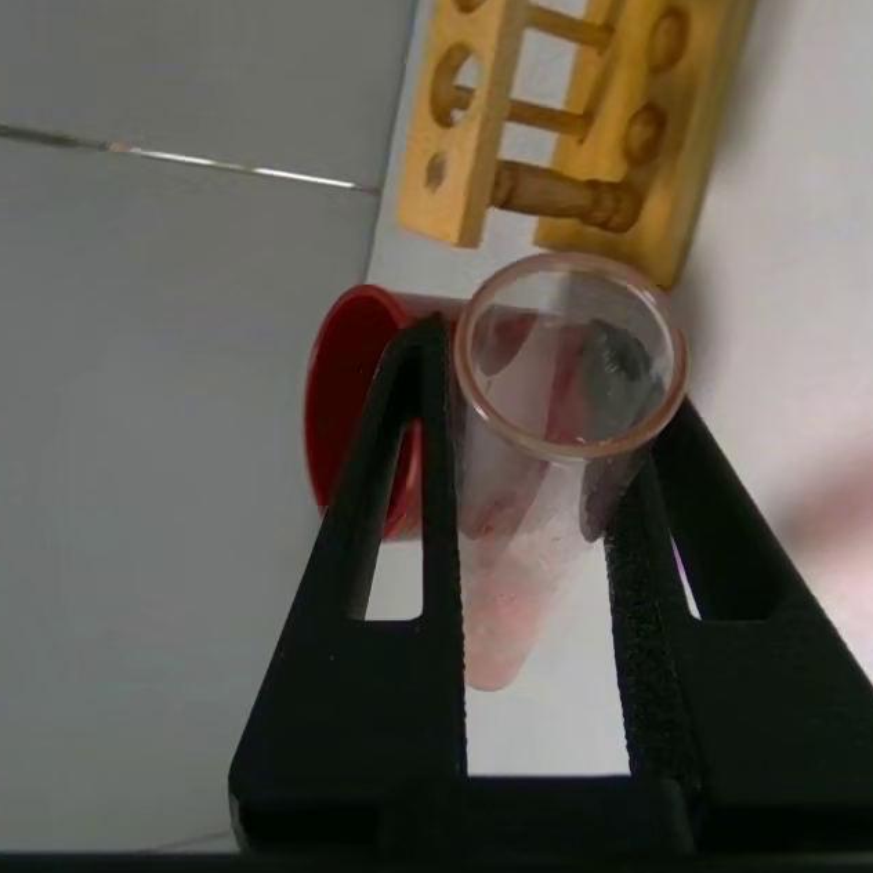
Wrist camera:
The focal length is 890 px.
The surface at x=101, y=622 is five inches above the work surface.
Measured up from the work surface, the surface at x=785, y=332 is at zero inches.
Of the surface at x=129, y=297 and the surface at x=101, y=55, the surface at x=101, y=55 is higher.
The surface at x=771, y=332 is zero inches above the work surface.
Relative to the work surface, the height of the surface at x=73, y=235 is six inches.
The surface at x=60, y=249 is six inches above the work surface.
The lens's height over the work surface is nine inches.
